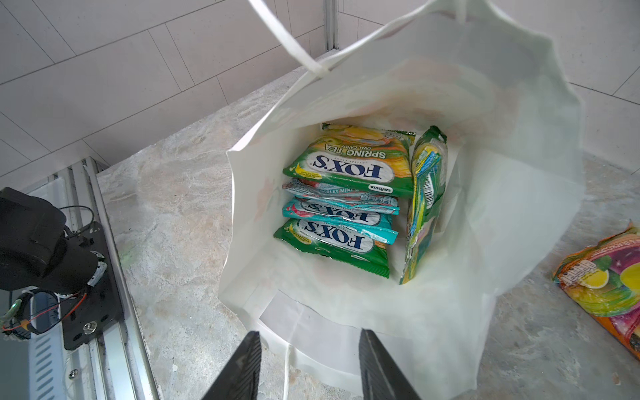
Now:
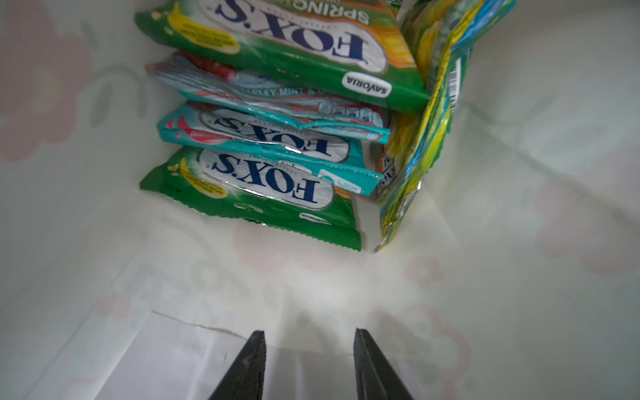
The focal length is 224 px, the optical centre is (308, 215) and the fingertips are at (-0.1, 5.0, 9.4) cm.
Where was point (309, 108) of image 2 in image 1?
[355, 198]
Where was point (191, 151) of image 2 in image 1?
[294, 220]
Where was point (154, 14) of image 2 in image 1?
[290, 168]
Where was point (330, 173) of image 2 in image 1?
[368, 231]
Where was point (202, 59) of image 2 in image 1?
[302, 182]
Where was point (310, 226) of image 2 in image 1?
[357, 261]
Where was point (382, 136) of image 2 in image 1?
[395, 210]
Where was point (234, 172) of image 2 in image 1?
[315, 231]
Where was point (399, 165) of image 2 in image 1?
[410, 228]
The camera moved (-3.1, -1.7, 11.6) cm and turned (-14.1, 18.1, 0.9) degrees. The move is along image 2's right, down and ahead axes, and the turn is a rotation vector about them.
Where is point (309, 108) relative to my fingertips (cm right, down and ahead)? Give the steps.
Match in image 1: (355, 198)
Lens distortion: small, but non-square pixels can throw off triangulation
Depth by eye ≈ 14.1 cm
Right of the camera ≈ 0.0 cm
Down from the camera ≈ -6.3 cm
From the fingertips = (right, down, depth) - fingertips = (0.0, -6.3, 14.1) - (-0.1, 5.0, 9.4) = (0.1, -11.3, 4.7) cm
Between the fingers? no
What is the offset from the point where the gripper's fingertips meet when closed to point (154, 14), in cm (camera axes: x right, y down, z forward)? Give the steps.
Match in image 1: (290, 168)
Lens distortion: small
With the camera's turn undone = (290, 168) rotated by (14.1, -18.1, -0.9) degrees = (207, 99)
Parallax in y = 99 - 14 = 85 px
Pixels from centre = 99 - 215 = -116 px
Depth = (focal length × move down - pixels from centre × move ahead) / parallax = (224 × (-1.7) - (-116) × 11.6) / 85 = (-380.8 - (-1345.6)) / 85 = 964.8 / 85 = 11.4 cm
Right of the camera ≈ -7.8 cm
Down from the camera ≈ -9.6 cm
From the fingertips = (right, down, depth) - fingertips = (-7.8, -9.6, 11.4) - (-0.1, 5.0, 9.4) = (-7.7, -14.6, 2.0) cm
Between the fingers? no
